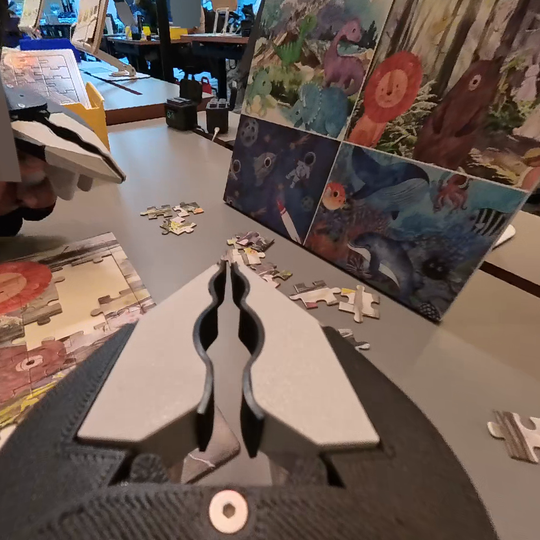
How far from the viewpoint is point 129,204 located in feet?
1.42

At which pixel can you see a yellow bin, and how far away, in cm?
[94, 111], 47.7 cm

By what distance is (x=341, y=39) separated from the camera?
1.028 feet

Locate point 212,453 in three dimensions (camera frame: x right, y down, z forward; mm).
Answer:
(-36, 111, 179)

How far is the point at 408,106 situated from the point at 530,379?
225 mm

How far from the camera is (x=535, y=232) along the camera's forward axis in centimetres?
42.7

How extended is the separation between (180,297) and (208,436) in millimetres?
47

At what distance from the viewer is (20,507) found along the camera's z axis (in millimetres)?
45

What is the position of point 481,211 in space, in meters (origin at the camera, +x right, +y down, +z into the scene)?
(0.150, -0.040, 0.257)

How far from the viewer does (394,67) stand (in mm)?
287

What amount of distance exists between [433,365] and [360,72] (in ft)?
0.83

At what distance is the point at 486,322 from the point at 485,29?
8.45 inches

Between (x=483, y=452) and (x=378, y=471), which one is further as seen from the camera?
(x=483, y=452)

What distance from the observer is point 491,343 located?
0.27 m

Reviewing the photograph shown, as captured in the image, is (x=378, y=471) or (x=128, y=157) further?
(x=128, y=157)

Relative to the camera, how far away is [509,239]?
41.1cm

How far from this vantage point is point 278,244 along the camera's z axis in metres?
0.37
